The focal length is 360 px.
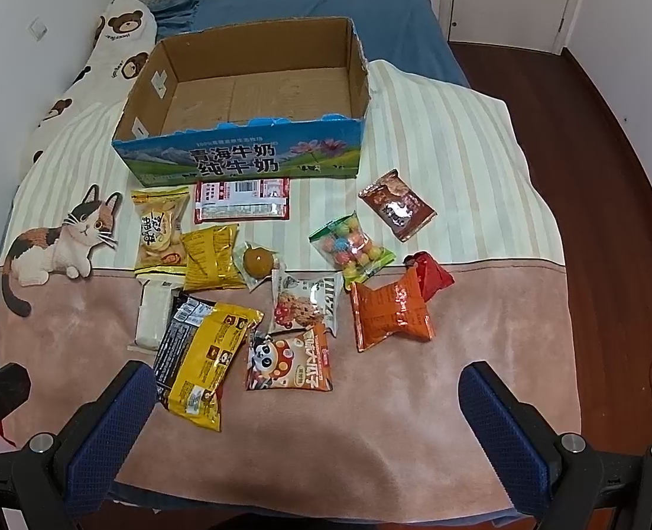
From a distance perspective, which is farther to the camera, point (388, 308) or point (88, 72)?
point (88, 72)

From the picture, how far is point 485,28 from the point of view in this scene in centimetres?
175.3

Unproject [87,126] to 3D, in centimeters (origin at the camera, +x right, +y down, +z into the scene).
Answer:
(-45.5, -26.3, 54.1)

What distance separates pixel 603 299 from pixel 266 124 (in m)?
1.458

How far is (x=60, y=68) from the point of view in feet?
3.356

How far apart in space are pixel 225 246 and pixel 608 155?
6.621 feet

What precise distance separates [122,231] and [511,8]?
2.397 m

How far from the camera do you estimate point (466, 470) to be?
34.0 cm

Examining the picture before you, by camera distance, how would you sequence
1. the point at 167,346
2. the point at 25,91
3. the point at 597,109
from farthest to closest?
the point at 597,109, the point at 25,91, the point at 167,346

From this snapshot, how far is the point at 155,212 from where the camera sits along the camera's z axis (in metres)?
0.465

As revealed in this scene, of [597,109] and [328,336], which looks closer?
[328,336]

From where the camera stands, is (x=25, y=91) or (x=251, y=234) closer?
(x=251, y=234)

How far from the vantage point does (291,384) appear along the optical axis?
0.397 meters

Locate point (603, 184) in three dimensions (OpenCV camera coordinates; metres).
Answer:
(1.394, -0.387, 1.369)

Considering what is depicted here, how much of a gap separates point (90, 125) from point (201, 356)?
19.89 inches

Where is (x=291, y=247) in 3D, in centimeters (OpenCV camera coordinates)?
(-4.4, -2.2, 45.3)

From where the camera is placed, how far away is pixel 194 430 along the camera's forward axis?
1.248 ft

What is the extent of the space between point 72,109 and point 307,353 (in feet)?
4.202

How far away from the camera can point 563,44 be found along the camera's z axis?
1736 mm

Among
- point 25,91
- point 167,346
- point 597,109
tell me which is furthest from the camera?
point 597,109

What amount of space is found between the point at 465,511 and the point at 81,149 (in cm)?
79.5

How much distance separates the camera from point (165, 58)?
516 millimetres

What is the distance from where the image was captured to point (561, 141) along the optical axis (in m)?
1.481
